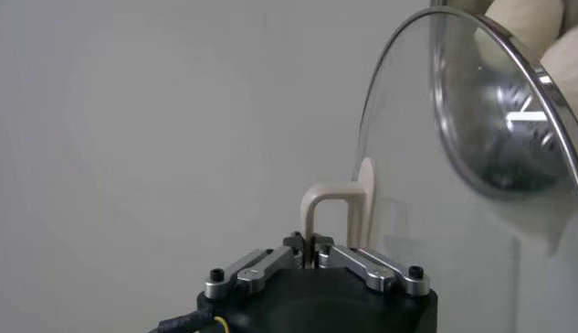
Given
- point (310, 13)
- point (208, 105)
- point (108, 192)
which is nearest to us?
point (310, 13)

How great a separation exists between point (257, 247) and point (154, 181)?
266mm

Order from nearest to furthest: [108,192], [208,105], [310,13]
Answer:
1. [310,13]
2. [208,105]
3. [108,192]

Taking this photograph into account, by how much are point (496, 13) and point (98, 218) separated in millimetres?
796

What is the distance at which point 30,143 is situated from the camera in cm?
69.7

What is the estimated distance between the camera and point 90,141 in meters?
0.669

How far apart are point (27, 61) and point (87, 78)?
155 mm

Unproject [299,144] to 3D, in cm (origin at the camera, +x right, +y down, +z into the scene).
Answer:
(2.2, -4.4, 58.9)

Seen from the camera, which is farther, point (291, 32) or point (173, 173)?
point (173, 173)

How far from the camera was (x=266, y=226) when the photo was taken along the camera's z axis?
620 millimetres

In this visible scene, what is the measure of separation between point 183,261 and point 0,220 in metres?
0.489

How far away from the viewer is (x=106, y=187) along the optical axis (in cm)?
67.5

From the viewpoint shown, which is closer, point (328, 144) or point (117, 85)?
point (328, 144)

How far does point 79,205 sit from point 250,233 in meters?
0.412

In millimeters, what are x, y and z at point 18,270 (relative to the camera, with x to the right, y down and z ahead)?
(-668, 256, 738)

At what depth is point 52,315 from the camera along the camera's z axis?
732 millimetres

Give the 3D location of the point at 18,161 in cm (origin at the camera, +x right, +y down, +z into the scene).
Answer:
(-63.9, -1.2, 70.8)

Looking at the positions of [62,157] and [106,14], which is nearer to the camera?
[106,14]

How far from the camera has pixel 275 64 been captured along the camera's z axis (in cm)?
57.9

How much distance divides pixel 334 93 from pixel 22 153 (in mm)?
734

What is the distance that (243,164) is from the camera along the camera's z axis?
61.4 centimetres

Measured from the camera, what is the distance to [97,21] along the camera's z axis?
2.076ft

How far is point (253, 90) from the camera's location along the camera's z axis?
0.592m
